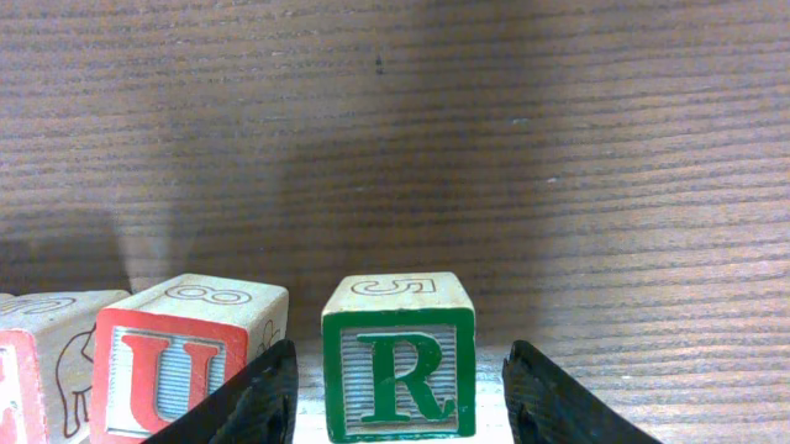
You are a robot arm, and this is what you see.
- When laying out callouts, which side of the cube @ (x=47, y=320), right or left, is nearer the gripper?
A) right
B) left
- A
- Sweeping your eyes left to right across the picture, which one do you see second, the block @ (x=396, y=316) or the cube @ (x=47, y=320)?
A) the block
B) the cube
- A
